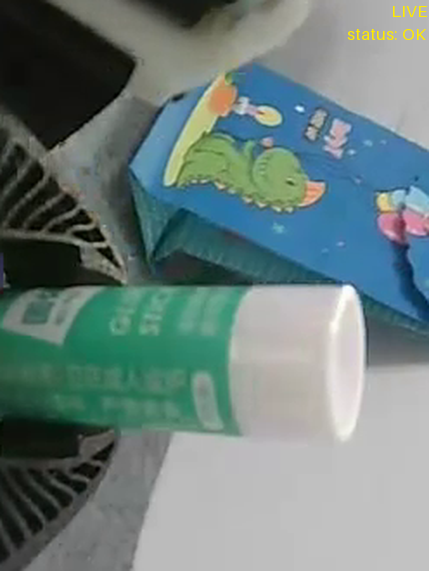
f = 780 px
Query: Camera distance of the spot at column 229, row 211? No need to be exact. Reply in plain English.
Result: It's 53cm away.
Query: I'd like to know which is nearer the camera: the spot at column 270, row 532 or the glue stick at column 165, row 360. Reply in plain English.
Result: The glue stick at column 165, row 360 is in front.
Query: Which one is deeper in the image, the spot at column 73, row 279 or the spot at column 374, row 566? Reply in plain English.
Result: I'd go with the spot at column 374, row 566.
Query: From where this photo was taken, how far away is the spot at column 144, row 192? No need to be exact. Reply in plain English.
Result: About 52cm from the camera.
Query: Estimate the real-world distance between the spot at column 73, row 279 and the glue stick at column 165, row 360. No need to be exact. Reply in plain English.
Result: Somewhere around 2cm.
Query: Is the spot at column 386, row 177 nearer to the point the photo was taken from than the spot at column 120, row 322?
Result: nope
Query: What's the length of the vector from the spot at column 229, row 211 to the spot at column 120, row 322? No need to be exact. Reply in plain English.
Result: Looks like 43cm.
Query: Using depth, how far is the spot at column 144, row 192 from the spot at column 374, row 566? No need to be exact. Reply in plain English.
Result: Estimated: 27cm.
